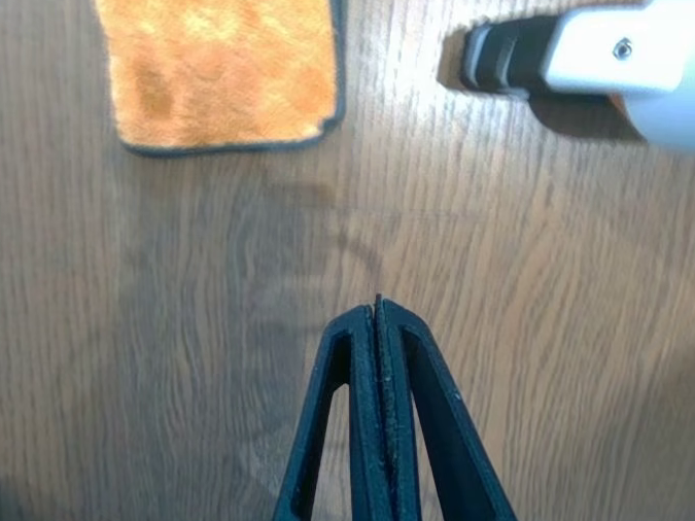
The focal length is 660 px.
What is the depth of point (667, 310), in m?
0.446
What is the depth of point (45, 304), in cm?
45.8
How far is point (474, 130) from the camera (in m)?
0.406
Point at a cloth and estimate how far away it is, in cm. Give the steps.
Pixel: (219, 60)
Edge pixels: (107, 66), (341, 66)
Span in pixels = 341 − 107 = 234 px
Real span ≈ 14.1 cm
Distance = focal length × real span / span in pixels = 660 × 14.1 / 234 = 39.8 cm
